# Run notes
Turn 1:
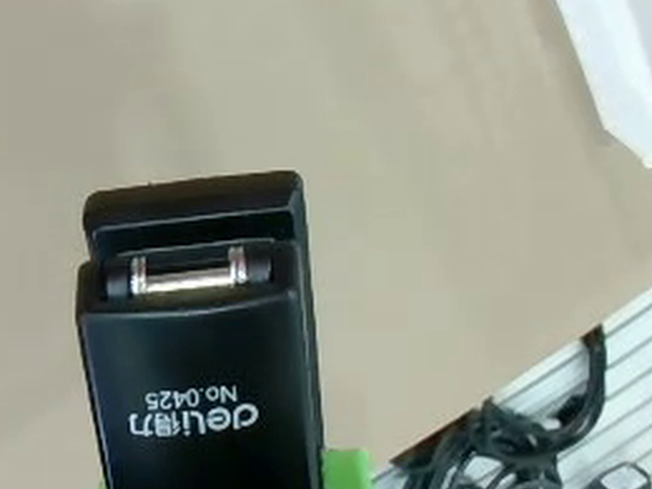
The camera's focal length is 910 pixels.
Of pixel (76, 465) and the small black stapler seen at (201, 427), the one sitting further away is pixel (76, 465).
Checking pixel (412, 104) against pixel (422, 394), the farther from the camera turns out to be pixel (422, 394).
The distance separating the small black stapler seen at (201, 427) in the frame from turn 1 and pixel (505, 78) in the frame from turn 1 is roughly 34 cm.
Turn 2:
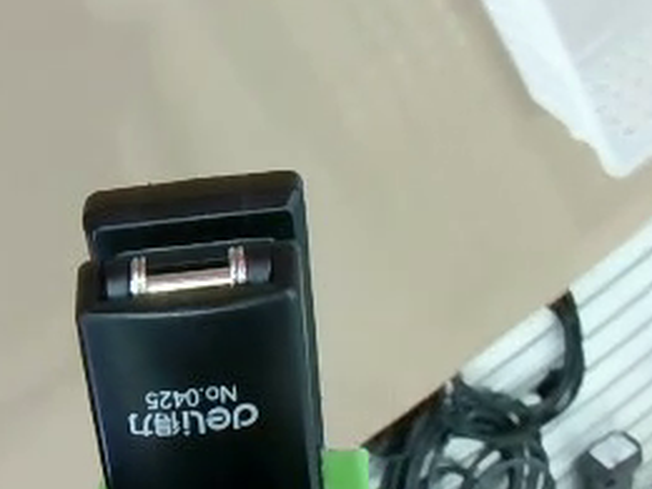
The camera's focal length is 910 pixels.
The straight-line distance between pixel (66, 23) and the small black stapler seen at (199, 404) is 28 cm.
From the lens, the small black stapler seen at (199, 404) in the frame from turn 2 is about 11 cm away.
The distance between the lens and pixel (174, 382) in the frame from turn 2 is 10 cm.
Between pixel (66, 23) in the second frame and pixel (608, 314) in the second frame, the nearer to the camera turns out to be pixel (66, 23) in the second frame.
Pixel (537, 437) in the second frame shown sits 70 cm from the camera.
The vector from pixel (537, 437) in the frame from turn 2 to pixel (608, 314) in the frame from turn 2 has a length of 11 cm.
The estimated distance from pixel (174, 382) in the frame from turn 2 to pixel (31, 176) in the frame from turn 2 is 29 cm.
